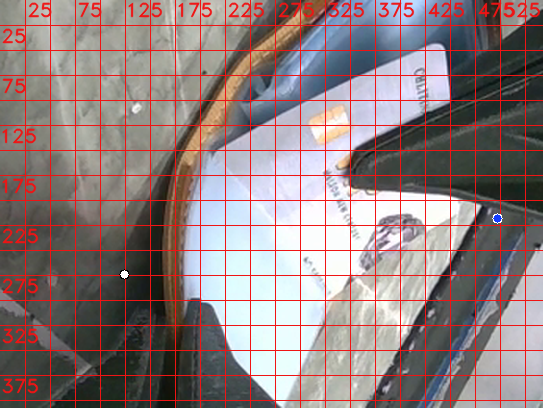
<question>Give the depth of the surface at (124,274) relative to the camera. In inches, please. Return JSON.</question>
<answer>{"answer_in": 5.6}</answer>
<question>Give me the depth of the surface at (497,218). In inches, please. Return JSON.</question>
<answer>{"answer_in": 14.5}</answer>
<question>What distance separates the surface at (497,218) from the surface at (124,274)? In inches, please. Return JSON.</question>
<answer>{"answer_in": 10.6}</answer>
